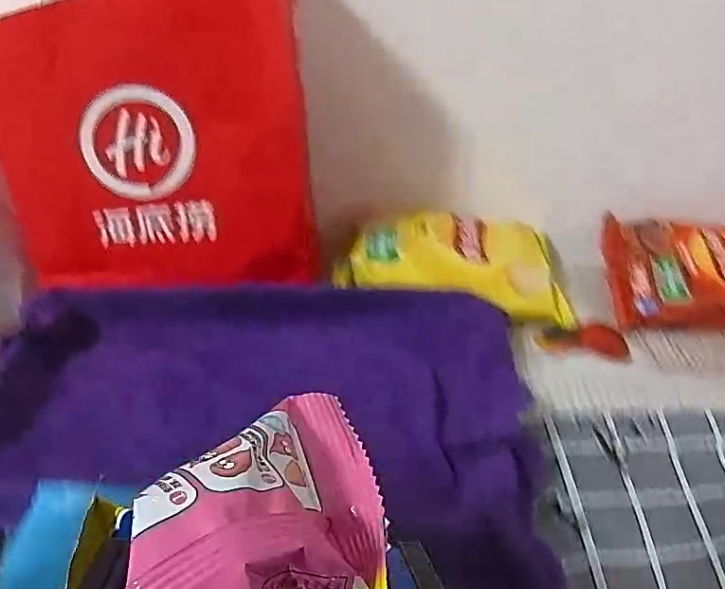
The z-distance from the camera to the spot at [696, 500] is 11.8 inches.
The vector from the spot at [380, 60] to the spot at [531, 109] has a length of 5.2 inches.
The camera is separated from the spot at [487, 470] by 11.3 inches.
In camera coordinates, the spot at [68, 6] has a depth of 12.4 inches.
In terms of distance to the camera, between the spot at [326, 271] and the spot at [37, 30] the larger belongs to the spot at [326, 271].
The z-distance from the camera to the spot at [531, 109] is 18.6 inches.
The spot at [380, 60] has a depth from the camera of 17.7 inches.
The spot at [37, 30] and the spot at [487, 470] are 15.3 inches apart.
